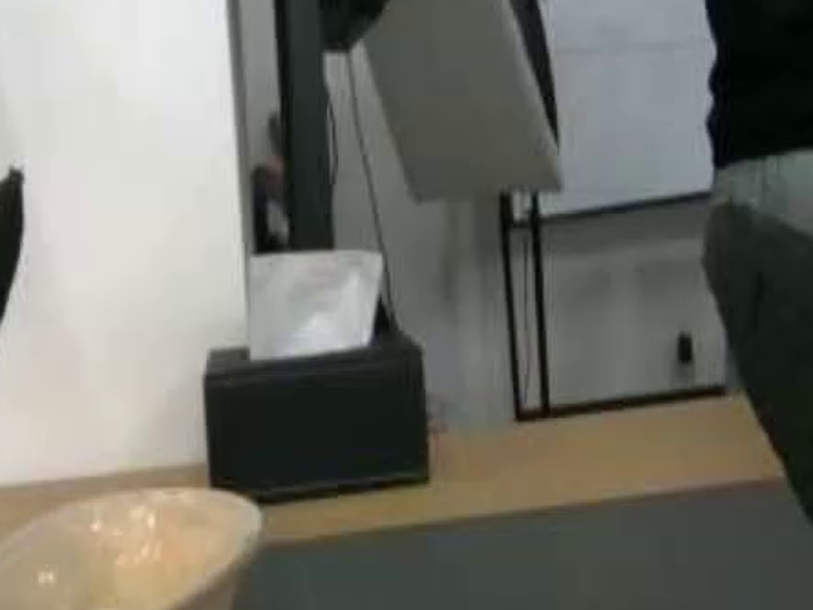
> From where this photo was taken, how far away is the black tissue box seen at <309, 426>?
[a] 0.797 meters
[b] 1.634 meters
a
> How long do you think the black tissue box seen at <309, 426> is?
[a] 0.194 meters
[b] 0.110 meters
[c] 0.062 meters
a
